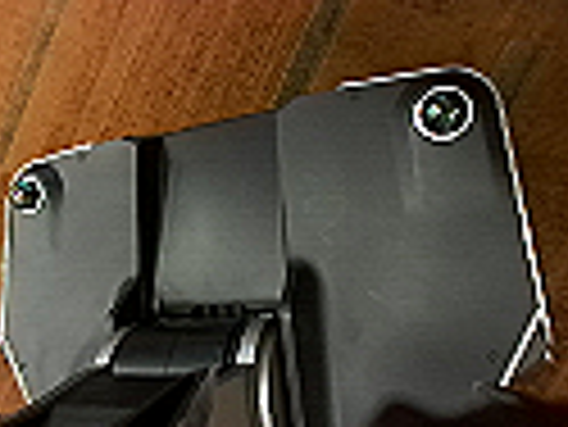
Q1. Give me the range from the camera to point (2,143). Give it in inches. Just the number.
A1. 36.8

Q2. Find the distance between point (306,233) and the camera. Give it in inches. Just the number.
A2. 16.8

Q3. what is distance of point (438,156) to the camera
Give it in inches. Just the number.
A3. 15.8

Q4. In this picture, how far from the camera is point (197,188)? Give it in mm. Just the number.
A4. 517

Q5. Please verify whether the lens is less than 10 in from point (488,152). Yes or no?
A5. no

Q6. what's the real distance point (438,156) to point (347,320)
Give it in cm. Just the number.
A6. 18.3

